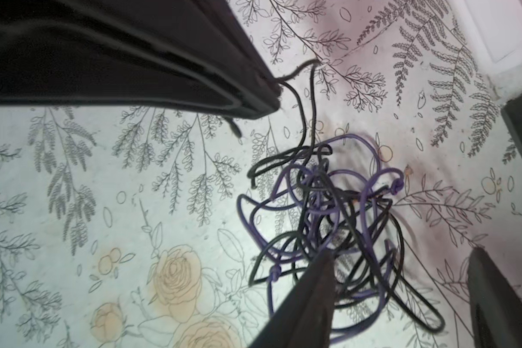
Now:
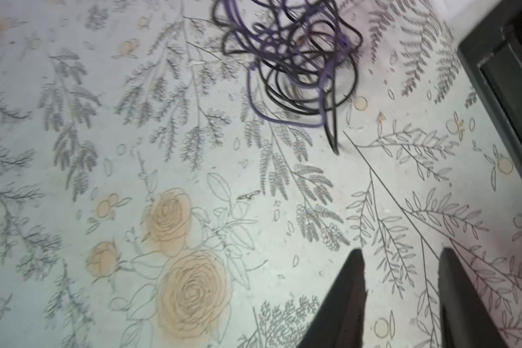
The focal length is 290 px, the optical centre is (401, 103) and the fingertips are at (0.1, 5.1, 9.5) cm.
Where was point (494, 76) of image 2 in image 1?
out of view
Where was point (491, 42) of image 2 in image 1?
out of view
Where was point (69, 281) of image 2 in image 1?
[73, 345]
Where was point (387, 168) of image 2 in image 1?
[415, 231]
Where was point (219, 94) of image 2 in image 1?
[227, 136]
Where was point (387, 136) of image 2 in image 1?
[415, 194]
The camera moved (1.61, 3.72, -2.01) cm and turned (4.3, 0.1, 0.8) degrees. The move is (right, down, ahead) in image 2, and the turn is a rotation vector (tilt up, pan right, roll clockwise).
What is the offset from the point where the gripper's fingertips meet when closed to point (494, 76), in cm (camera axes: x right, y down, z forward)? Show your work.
Match in image 1: out of view, so can't triangulate
Depth by eye ≈ 13.4 cm
Right of the camera = (x - centre x) * depth / focal length = (494 - 401) * 13.4 / 290 = 4.3 cm
Down from the camera = (y - centre y) * depth / focal length = (76 - 103) * 13.4 / 290 = -1.2 cm
Offset = (right, down, depth) - fingertips = (4.3, -1.2, 13.4) - (0.1, 5.1, 9.5) = (4.2, -6.3, 3.9) cm
Between the fingers? no
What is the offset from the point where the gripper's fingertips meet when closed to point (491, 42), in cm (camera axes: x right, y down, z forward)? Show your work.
Match in image 1: out of view, so can't triangulate
Depth by eye ≈ 13.0 cm
Right of the camera = (x - centre x) * depth / focal length = (491 - 401) * 13.0 / 290 = 4.0 cm
Down from the camera = (y - centre y) * depth / focal length = (42 - 103) * 13.0 / 290 = -2.7 cm
Offset = (right, down, depth) - fingertips = (4.0, -2.7, 13.0) - (0.1, 5.1, 9.5) = (3.9, -7.8, 3.5) cm
Between the fingers? no
